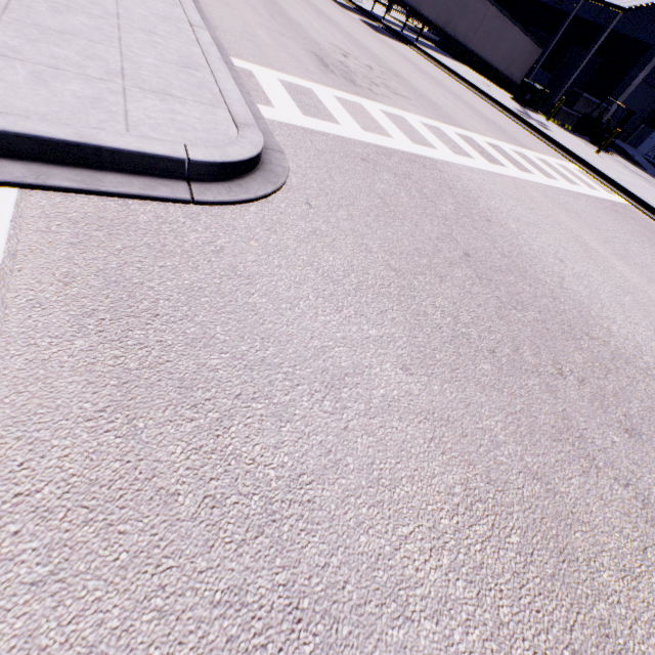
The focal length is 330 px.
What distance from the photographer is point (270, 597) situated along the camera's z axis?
1644 mm

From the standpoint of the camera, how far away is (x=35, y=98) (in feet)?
10.4

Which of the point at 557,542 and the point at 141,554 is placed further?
the point at 557,542

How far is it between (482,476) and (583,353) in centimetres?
283

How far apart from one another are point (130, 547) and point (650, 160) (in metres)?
37.4

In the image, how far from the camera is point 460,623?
185 centimetres

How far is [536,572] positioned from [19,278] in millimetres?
4030

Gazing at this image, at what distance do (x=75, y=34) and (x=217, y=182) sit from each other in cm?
327

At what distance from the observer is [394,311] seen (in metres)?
3.44

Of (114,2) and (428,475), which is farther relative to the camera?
(114,2)

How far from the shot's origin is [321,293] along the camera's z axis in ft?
10.6

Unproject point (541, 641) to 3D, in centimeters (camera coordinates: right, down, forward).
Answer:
(127, 186, 194)

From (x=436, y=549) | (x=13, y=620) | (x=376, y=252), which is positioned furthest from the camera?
(x=376, y=252)

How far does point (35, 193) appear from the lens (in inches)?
109

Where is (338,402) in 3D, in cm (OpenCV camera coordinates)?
(8, 57, 250)

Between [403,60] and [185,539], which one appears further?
[403,60]

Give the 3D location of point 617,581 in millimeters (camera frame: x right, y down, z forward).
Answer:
(2082, 1825, 2350)

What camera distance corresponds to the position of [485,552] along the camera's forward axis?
2.16m

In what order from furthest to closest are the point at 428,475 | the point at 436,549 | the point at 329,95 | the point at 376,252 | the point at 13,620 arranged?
the point at 329,95 > the point at 376,252 > the point at 428,475 > the point at 436,549 > the point at 13,620

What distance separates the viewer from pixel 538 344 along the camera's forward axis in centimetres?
399

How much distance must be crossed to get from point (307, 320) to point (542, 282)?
428cm

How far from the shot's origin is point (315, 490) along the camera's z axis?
2.04 m

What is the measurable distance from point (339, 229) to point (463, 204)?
11.2 feet
